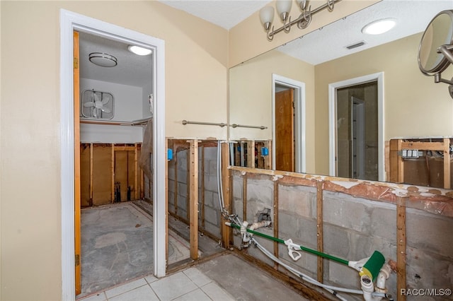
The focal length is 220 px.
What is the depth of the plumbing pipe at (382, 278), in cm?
123.1
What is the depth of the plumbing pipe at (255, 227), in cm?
213.5
